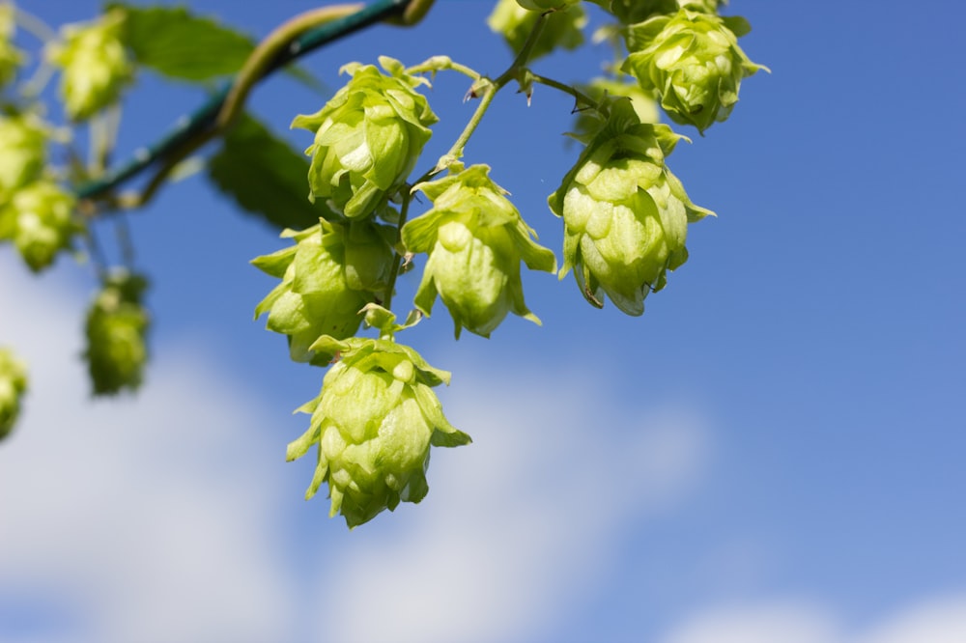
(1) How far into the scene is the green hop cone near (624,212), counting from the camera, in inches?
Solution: 9.8 in.
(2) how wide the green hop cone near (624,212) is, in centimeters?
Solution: 2.6 cm.
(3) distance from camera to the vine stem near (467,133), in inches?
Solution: 10.3 in.
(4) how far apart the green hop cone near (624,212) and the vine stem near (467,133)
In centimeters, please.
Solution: 3.1 cm.
